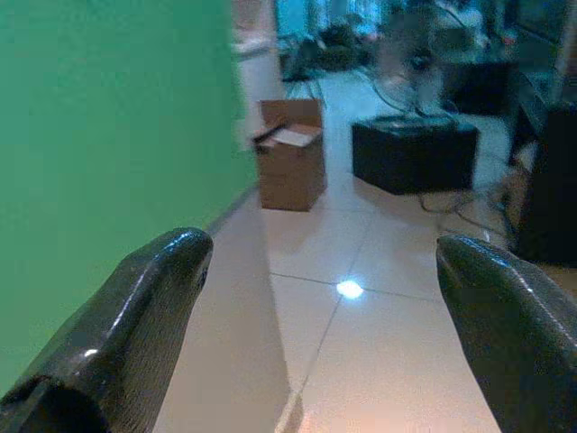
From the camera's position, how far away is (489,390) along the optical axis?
7.8 centimetres

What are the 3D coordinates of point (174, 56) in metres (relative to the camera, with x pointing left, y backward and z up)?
(0.127, -0.393, 0.176)

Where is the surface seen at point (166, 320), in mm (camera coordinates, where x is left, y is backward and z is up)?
(26, -75, -21)

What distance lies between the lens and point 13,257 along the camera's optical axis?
0.268 metres

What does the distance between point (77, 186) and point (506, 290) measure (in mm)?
328

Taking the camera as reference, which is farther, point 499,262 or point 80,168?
point 80,168

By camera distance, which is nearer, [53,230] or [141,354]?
[141,354]

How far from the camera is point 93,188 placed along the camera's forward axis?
0.321 m

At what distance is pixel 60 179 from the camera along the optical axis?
0.294 metres

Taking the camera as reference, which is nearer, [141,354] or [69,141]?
[141,354]

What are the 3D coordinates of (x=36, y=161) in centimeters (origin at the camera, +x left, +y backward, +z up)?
(19.4, -27.5, 4.3)

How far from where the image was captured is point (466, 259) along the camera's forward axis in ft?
0.280

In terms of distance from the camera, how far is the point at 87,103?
0.306 m

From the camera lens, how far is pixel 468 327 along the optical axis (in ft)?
0.274

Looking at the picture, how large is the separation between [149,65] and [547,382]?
0.398m

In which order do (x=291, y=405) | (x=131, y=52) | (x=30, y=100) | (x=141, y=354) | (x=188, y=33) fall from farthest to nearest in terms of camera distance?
1. (x=291, y=405)
2. (x=188, y=33)
3. (x=131, y=52)
4. (x=30, y=100)
5. (x=141, y=354)

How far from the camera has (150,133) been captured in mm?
374

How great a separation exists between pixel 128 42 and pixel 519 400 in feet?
1.270

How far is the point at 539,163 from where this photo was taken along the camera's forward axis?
3.295 feet

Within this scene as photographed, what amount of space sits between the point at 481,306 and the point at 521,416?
0.021m

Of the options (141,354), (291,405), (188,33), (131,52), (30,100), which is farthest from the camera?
(291,405)

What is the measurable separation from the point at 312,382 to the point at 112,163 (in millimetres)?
768
